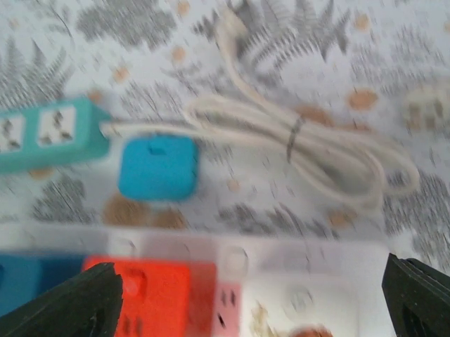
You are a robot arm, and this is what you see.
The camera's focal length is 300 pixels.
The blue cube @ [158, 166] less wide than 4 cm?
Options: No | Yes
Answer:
No
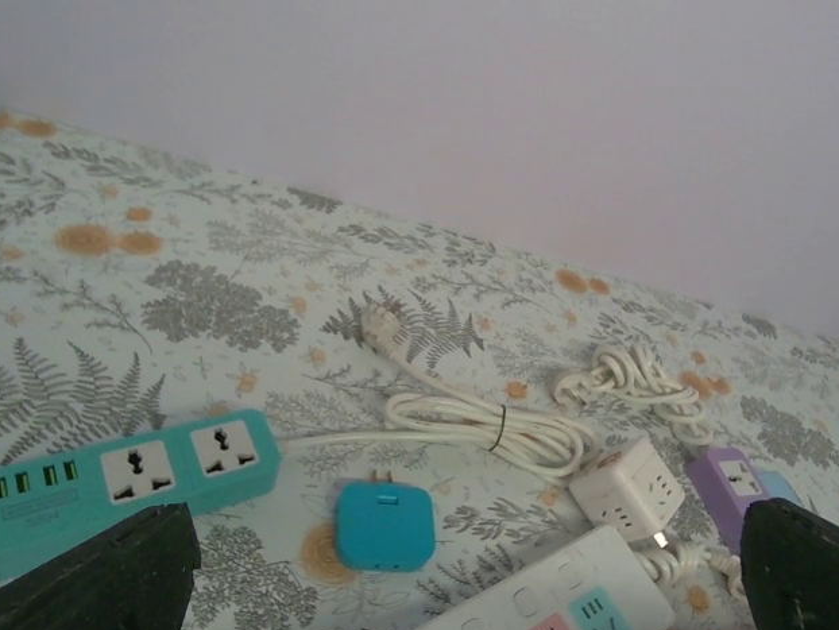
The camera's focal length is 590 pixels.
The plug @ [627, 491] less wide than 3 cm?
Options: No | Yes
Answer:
No
